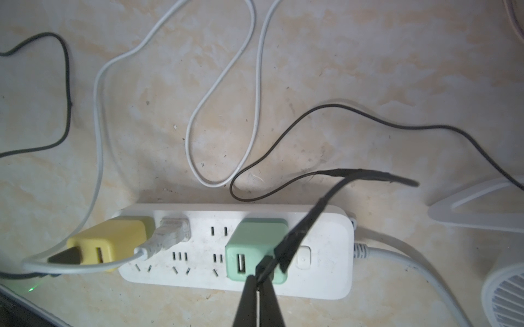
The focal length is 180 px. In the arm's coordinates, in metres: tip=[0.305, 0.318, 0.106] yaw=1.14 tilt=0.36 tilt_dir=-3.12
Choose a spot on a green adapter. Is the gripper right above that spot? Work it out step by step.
Green adapter: pixel (259, 234)
Spot straight below the gripper: (266, 248)
Offset right in the picture ≈ -0.006 m
Offset up in the picture ≈ 0.002 m
Picture right, in the arm's axes = (cos(yaw), sin(yaw)) = (cos(1.14), sin(1.14)) = (0.418, 0.909)
Picture up, in the arm's axes = (-sin(yaw), cos(yaw)) = (-0.909, 0.418)
Move = offset right × picture right + offset up × picture up = -0.006 × (0.418, 0.909) + 0.002 × (-0.909, 0.418) = (-0.004, -0.005) m
Target = tip + move = (0.305, 0.318) + (-0.004, -0.005) = (0.301, 0.313) m
Distance to move = √((-0.004)² + (-0.005)²) = 0.006 m
Lined up (within 0.02 m)? 0.006 < 0.02, so yes
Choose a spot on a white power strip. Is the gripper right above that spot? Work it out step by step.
White power strip: pixel (191, 265)
Spot straight below the gripper: (266, 248)
Offset right in the picture ≈ -0.075 m
Offset up in the picture ≈ -0.045 m
Picture right, in the arm's axes = (cos(yaw), sin(yaw)) = (cos(1.14), sin(1.14)) = (0.418, 0.909)
Picture up, in the arm's axes = (-sin(yaw), cos(yaw)) = (-0.909, 0.418)
Move = offset right × picture right + offset up × picture up = -0.075 × (0.418, 0.909) + (-0.045) × (-0.909, 0.418) = (0.010, -0.087) m
Target = tip + move = (0.305, 0.318) + (0.010, -0.087) = (0.315, 0.231) m
Distance to move = √(0.010² + (-0.087)²) = 0.088 m
Lined up (within 0.02 m)? 0.088 ≥ 0.02, so no
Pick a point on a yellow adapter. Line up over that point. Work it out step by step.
Yellow adapter: pixel (108, 242)
Spot straight below the gripper: (266, 248)
Offset right in the picture ≈ -0.114 m
Offset up in the picture ≈ -0.005 m, ignoring height (the point only appears above the landing spot because of the viewpoint)
Picture right, in the arm's axes = (cos(yaw), sin(yaw)) = (cos(1.14), sin(1.14)) = (0.418, 0.909)
Picture up, in the arm's axes = (-sin(yaw), cos(yaw)) = (-0.909, 0.418)
Move = offset right × picture right + offset up × picture up = -0.114 × (0.418, 0.909) + (-0.005) × (-0.909, 0.418) = (-0.043, -0.106) m
Target = tip + move = (0.305, 0.318) + (-0.043, -0.106) = (0.262, 0.212) m
Distance to move = √((-0.043)² + (-0.106)²) = 0.114 m
Lined up before the move (within 0.02 m)? 0.114 ≥ 0.02, so no
